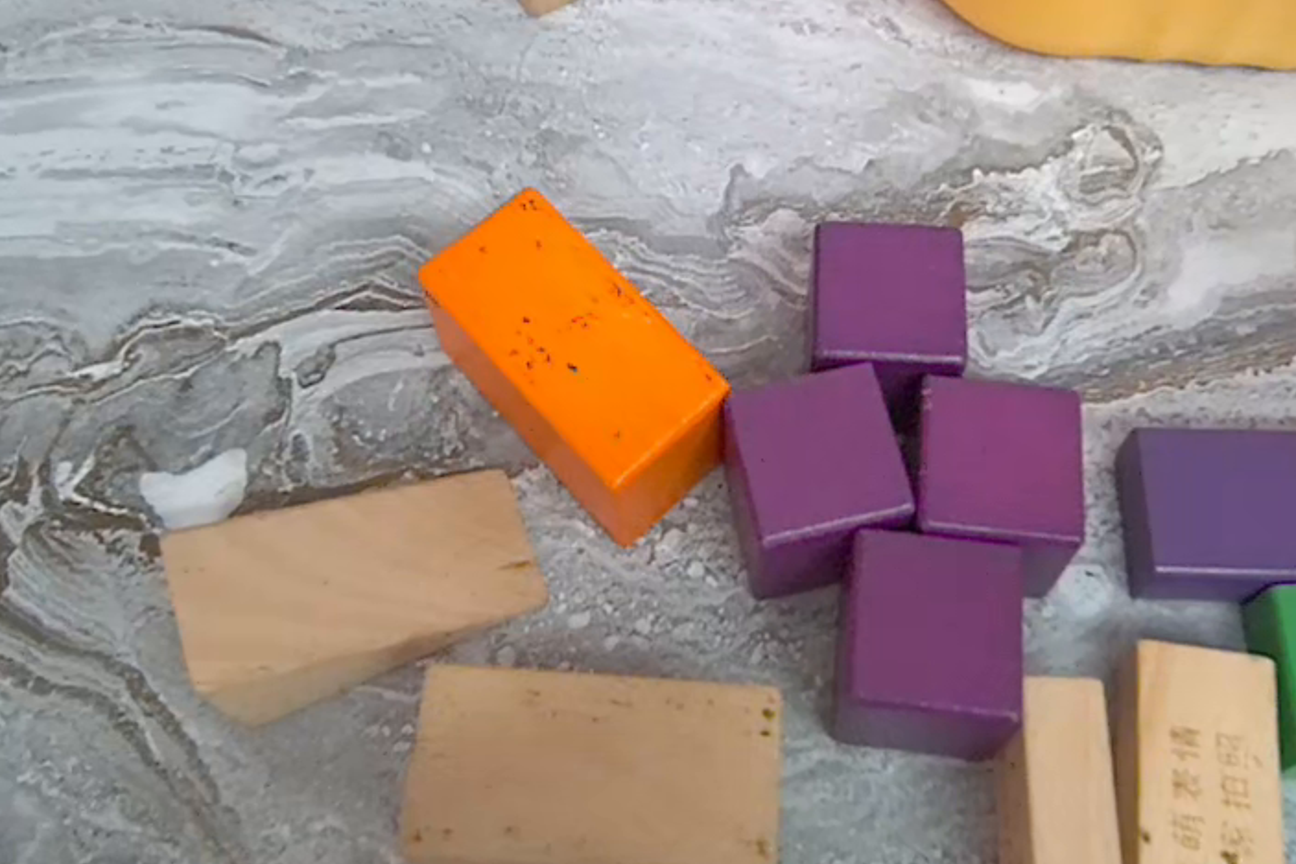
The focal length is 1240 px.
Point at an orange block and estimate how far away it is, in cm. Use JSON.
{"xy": [548, 325], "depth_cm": 23.6}
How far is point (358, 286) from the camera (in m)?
0.272
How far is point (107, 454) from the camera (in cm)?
25.4
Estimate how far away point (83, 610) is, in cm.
24.0
